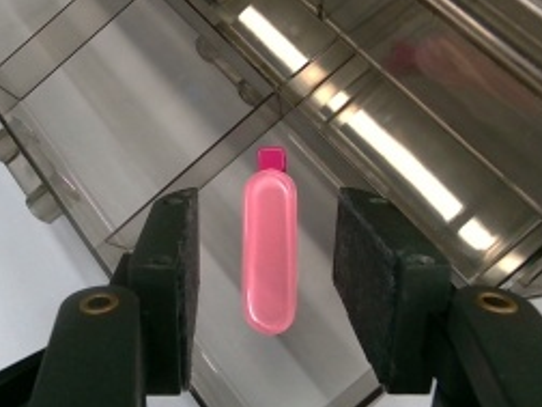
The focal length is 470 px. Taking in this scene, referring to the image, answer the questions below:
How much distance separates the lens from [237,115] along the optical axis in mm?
187

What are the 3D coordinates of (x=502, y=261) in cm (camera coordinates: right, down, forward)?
(7.8, 2.0, 16.6)

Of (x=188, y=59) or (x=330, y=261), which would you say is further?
(x=188, y=59)

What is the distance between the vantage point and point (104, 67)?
0.199 m

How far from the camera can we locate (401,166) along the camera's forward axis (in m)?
0.177

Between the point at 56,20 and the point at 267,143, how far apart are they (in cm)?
11.9

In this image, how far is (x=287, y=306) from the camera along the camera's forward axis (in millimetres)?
109

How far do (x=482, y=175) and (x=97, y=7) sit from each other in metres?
0.178

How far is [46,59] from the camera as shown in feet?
0.668

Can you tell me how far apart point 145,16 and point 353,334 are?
0.159 meters

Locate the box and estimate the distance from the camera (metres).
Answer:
(132, 125), 0.190 metres

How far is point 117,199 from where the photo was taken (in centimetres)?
18.2

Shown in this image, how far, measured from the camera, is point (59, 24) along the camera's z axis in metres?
0.208

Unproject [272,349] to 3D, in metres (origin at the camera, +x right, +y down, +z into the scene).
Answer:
(0.000, 0.050, 0.162)

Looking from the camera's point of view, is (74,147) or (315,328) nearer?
(315,328)

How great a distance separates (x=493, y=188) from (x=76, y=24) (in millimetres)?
188

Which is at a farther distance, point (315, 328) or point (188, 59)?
point (188, 59)

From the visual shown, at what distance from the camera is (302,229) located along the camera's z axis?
17.3 cm
